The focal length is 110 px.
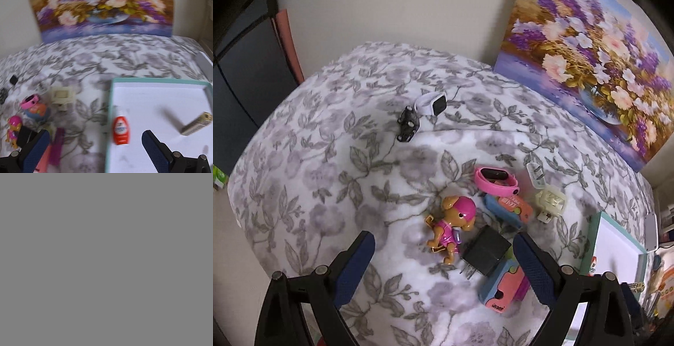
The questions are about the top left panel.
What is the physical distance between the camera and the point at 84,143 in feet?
0.612

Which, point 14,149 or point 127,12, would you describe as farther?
point 127,12

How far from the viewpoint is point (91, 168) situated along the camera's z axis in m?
0.157

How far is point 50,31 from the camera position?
1.343 ft

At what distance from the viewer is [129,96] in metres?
0.241

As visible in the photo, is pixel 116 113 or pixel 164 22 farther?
pixel 164 22

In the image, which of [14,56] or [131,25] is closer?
[131,25]

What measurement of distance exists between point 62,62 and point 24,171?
1.059ft

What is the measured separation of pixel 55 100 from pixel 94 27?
33.6 cm

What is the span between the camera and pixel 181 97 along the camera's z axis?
0.227 meters

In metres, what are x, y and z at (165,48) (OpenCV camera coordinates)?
(0.218, -0.144, 0.352)

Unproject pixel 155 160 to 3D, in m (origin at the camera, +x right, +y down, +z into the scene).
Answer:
(0.043, 0.060, 0.071)

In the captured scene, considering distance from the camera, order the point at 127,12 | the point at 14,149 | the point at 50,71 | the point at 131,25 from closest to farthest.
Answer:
1. the point at 14,149
2. the point at 50,71
3. the point at 127,12
4. the point at 131,25

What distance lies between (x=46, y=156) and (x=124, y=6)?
0.511m

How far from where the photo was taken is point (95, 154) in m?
0.174

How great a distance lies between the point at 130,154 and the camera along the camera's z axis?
16.8 centimetres

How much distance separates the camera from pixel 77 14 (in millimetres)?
367

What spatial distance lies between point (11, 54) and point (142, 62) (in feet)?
2.376

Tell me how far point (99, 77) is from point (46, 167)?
0.786 feet

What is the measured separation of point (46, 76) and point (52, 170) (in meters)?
0.262

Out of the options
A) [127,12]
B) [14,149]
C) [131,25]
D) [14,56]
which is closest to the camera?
[14,149]

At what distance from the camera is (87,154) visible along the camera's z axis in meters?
0.174

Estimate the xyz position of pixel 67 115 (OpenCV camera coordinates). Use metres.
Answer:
(-0.085, 0.063, 0.225)
